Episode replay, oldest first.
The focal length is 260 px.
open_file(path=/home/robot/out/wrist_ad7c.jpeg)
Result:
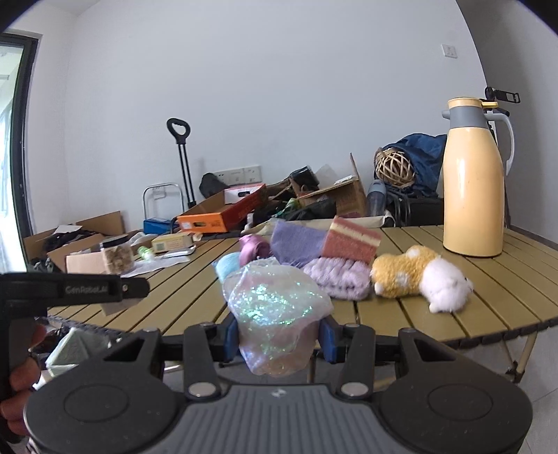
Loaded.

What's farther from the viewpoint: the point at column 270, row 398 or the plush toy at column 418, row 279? The plush toy at column 418, row 279
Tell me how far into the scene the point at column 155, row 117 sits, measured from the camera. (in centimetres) Approx. 130.0 centimeters
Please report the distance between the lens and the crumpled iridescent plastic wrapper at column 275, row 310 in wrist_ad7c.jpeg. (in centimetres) Approx. 11.5 centimeters
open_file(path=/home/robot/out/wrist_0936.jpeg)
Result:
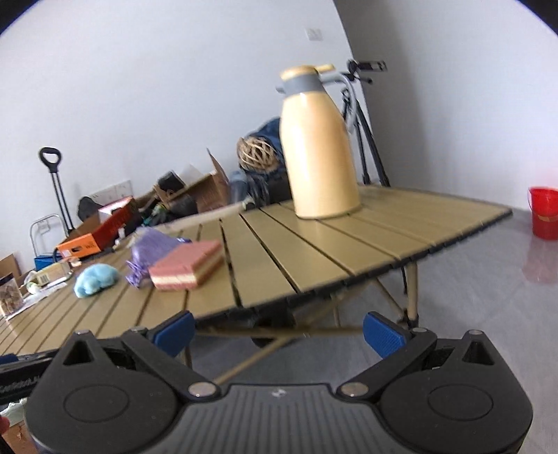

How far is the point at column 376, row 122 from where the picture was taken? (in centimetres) Approx. 243.0 centimeters
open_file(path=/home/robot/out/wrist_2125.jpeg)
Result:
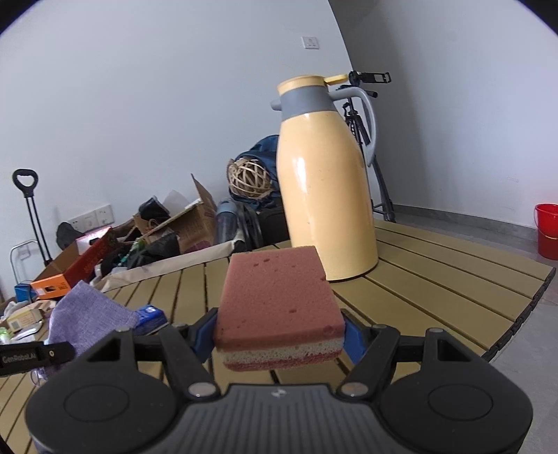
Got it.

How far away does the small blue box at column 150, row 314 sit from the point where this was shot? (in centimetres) Approx. 33.7 centimeters
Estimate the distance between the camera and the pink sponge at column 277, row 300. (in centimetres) Approx. 13.6 centimeters
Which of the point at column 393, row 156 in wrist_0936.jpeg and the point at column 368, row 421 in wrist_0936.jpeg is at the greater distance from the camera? The point at column 393, row 156 in wrist_0936.jpeg
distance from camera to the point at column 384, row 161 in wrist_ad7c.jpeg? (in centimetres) Approx. 106.5 centimeters
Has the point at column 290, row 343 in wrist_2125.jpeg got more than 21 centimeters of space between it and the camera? No
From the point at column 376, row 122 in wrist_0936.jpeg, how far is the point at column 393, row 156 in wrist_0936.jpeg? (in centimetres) Approx. 41.6 centimeters
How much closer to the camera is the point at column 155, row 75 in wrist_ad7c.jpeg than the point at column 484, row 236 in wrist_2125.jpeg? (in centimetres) 37.6 centimeters
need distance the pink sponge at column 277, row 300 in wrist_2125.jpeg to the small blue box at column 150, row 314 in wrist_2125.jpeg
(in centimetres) Approx. 28.3 centimeters
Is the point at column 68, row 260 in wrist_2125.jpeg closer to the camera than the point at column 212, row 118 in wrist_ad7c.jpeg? Yes
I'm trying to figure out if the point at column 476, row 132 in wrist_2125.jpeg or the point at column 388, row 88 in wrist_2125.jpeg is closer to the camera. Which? The point at column 476, row 132 in wrist_2125.jpeg
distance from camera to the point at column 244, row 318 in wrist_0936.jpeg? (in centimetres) Approx. 24.3 centimeters
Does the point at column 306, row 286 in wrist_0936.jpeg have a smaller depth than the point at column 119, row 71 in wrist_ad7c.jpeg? Yes
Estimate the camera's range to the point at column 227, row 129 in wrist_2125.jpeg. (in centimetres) Approx. 109.6 centimeters
